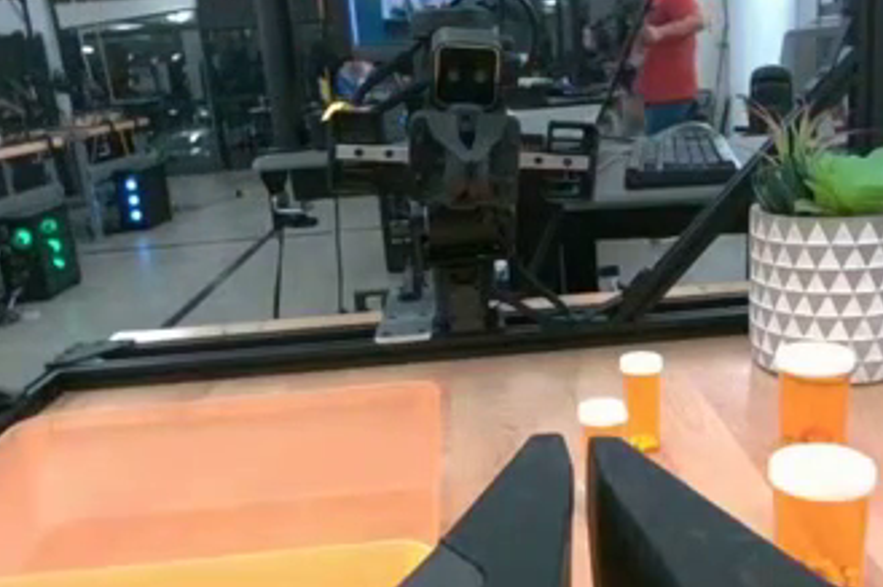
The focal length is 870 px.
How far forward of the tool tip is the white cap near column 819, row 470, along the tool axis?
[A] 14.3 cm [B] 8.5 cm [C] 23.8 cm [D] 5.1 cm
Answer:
[C] 23.8 cm
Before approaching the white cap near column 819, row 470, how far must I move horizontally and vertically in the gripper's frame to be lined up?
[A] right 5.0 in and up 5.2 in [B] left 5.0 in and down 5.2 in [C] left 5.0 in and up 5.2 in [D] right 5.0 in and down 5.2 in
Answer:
[D] right 5.0 in and down 5.2 in
